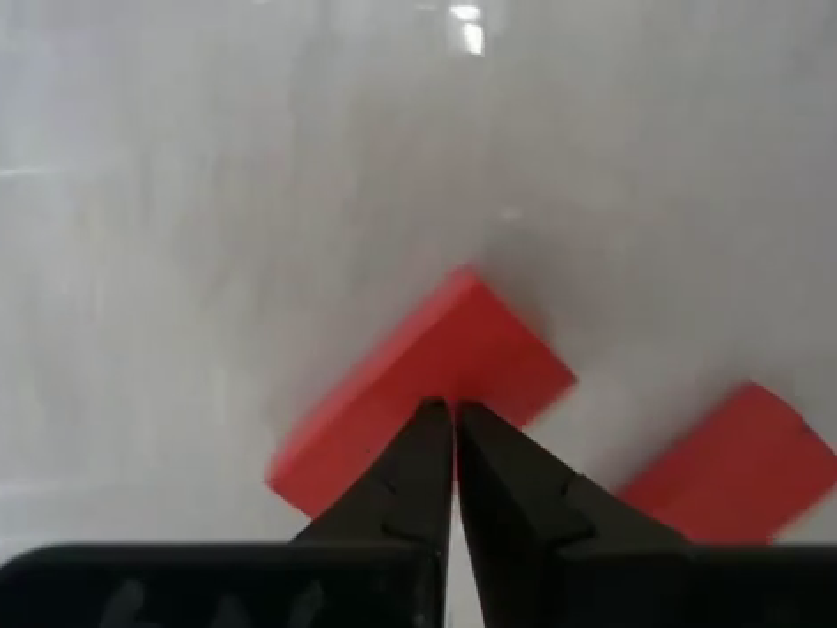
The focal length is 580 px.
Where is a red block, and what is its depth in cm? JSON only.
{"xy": [749, 469], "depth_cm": 12.1}
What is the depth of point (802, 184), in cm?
11.8
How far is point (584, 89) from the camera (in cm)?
11.3
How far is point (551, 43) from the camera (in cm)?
11.0
